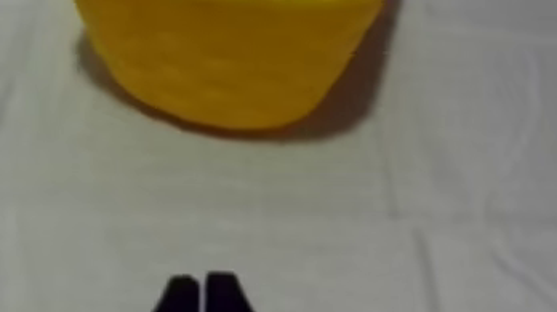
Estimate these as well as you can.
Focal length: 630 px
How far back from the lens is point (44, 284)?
27.1 cm
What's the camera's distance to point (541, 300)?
28.7 cm
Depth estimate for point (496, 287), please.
29.0 cm
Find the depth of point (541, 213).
32.2 cm
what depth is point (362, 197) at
31.9 cm
